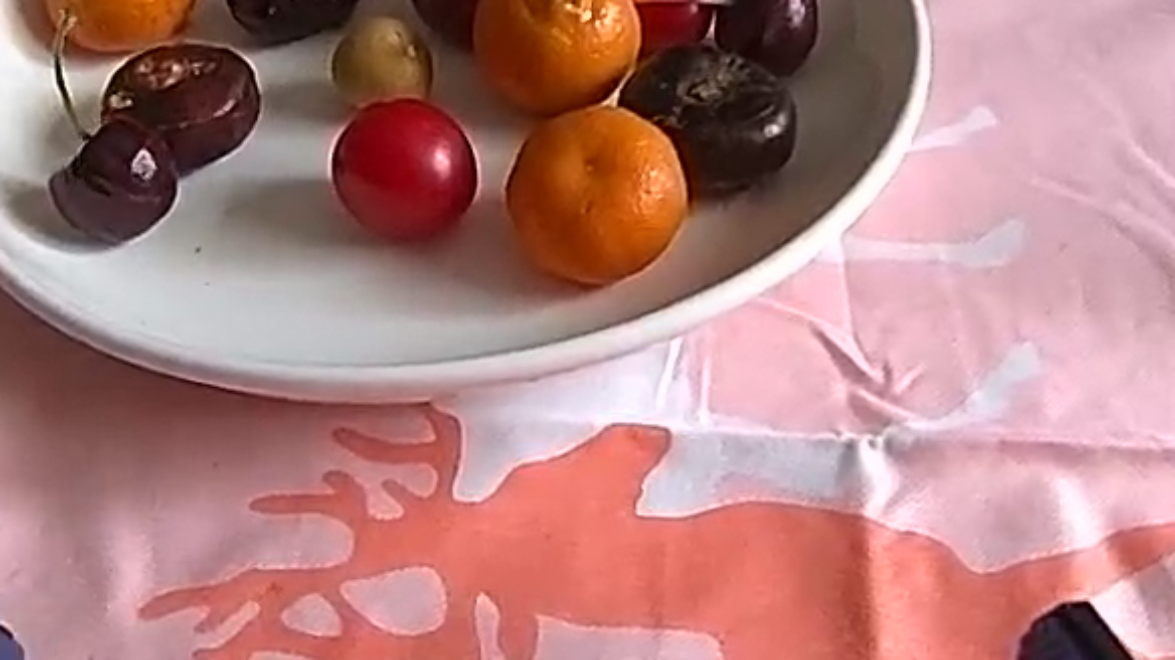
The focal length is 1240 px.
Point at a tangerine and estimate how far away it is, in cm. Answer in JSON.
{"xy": [598, 192], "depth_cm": 25.5}
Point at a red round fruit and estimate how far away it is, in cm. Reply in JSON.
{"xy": [407, 174], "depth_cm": 26.8}
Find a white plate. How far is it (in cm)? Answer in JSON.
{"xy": [262, 292], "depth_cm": 27.4}
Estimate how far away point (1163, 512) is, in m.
0.226
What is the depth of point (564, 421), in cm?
25.2
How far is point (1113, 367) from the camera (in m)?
0.252
